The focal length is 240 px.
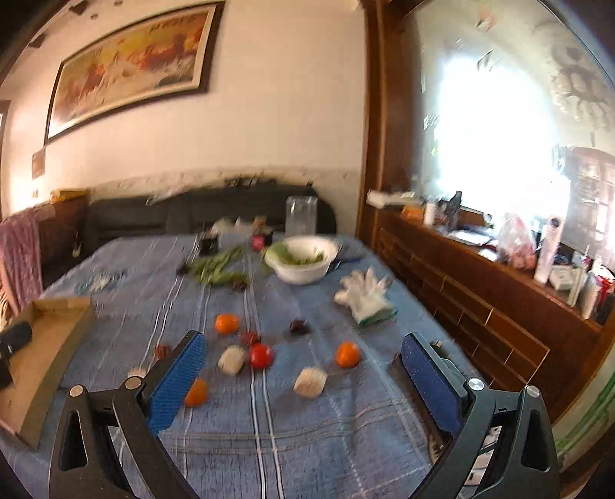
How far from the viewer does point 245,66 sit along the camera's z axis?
120.1 cm

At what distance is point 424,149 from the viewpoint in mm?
1091

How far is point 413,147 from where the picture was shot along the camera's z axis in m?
1.087

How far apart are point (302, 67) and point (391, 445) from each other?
1931 millimetres

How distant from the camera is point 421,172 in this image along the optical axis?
3.736 feet

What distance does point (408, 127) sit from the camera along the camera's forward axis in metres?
1.040

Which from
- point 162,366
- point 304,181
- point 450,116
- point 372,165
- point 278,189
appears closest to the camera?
point 162,366

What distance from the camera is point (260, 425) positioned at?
7.70 inches

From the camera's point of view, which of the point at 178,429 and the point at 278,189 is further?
the point at 278,189

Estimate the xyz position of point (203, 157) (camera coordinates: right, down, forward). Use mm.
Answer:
(-695, -747, 1424)

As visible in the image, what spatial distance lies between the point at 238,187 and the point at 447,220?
1203mm

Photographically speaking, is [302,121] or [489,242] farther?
[302,121]

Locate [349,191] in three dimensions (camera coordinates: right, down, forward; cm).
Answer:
(33.6, -54.1, 166.5)

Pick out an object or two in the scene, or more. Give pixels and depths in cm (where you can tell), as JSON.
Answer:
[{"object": "white gloves", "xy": [365, 293], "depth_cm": 41.3}, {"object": "wooden sideboard", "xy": [480, 307], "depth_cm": 48.9}, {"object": "box", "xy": [46, 345]}, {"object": "tomato", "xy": [261, 356], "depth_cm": 26.7}]

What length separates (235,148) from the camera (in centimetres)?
143.8

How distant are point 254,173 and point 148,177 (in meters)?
0.820

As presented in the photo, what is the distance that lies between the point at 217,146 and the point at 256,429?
166.2 centimetres

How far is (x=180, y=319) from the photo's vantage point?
341 mm
